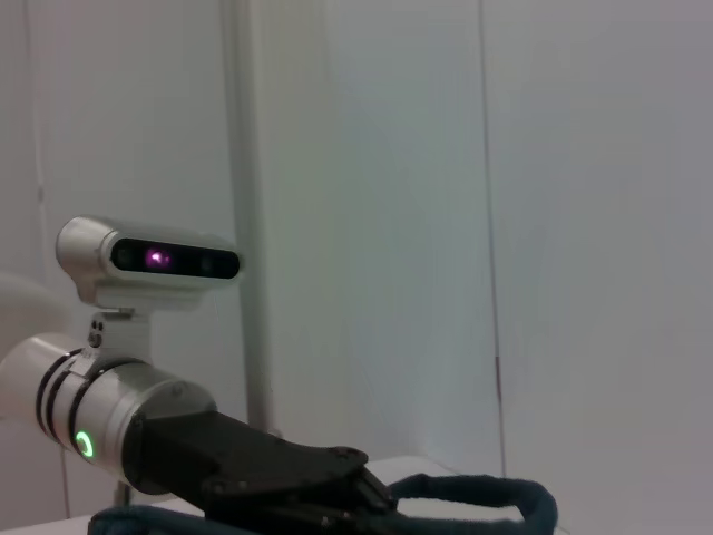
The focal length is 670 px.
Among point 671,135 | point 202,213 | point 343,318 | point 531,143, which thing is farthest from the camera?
point 202,213

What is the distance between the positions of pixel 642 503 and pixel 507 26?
0.399 m

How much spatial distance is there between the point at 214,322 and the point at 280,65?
0.438 meters

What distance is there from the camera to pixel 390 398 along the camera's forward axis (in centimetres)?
82.8

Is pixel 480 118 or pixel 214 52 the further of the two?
pixel 214 52

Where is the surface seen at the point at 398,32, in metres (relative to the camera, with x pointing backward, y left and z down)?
(-0.728, -0.037, -0.255)

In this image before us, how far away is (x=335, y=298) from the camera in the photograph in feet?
3.028

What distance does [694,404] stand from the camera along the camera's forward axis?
1.520ft

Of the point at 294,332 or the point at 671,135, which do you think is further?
the point at 294,332

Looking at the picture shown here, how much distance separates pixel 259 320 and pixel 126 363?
2.732ft

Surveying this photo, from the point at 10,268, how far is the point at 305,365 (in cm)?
51.1

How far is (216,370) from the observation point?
1154mm

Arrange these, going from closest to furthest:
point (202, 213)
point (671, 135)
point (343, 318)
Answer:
point (671, 135) < point (343, 318) < point (202, 213)

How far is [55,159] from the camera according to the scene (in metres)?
1.132

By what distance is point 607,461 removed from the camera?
540 millimetres

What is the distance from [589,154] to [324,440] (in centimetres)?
64.8

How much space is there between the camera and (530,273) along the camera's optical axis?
0.586 metres

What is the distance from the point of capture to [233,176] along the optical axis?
1.182m

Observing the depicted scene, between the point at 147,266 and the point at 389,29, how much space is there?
0.506m

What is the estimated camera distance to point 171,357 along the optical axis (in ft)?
3.717

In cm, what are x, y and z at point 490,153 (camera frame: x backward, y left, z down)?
(-61.4, -11.5, -10.6)

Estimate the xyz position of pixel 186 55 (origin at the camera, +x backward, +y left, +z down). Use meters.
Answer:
(-1.193, 0.311, -0.377)

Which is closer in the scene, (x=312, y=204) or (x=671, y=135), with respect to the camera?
(x=671, y=135)
